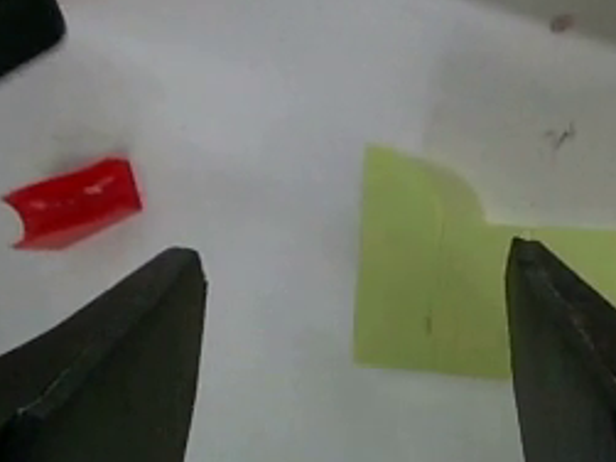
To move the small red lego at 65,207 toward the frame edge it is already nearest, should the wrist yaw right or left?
right

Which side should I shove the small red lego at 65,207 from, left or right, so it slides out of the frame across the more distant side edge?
left

